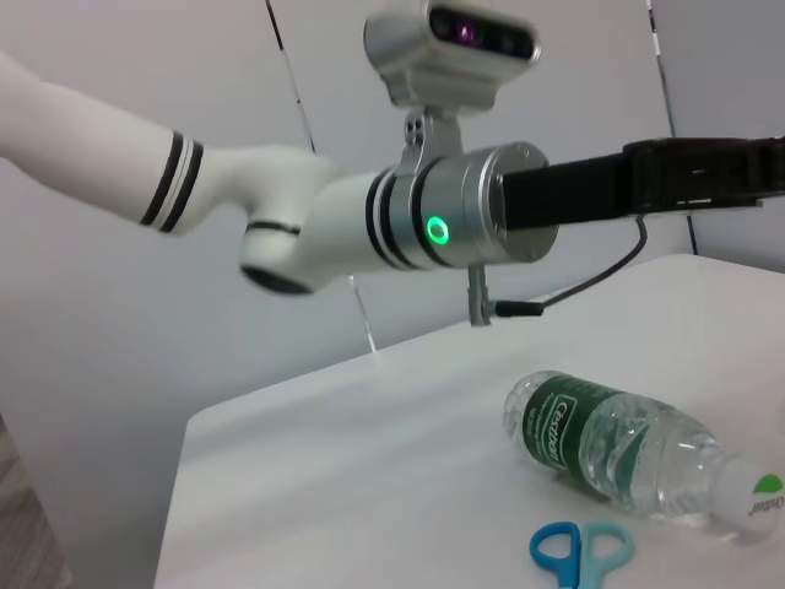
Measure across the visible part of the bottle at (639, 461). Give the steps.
Actual size: about 6.4 cm
Edges: (617, 507), (668, 405)
Size in the image = sqrt((668 - 617)^2 + (507 - 405)^2) = 114 px
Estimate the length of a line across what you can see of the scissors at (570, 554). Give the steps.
Actual size: about 5.1 cm
Edges: (531, 556), (633, 553)
Size in the image = sqrt((633 - 531)^2 + (556 - 553)^2) = 102 px
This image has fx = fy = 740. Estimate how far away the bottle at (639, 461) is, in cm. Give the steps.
Depth = focal length * actual size / size in the image = 740 * 6.4 / 114 = 41.5 cm
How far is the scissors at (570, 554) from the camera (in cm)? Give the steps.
Depth = focal length * actual size / size in the image = 740 * 5.1 / 102 = 37.0 cm
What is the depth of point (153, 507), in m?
0.83
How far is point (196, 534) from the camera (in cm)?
53.0
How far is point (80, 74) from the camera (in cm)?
73.0
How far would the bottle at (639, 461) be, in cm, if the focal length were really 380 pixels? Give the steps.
Depth = focal length * actual size / size in the image = 380 * 6.4 / 114 = 21.3 cm
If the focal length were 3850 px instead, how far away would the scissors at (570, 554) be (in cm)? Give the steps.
Depth = focal length * actual size / size in the image = 3850 * 5.1 / 102 = 192.5 cm
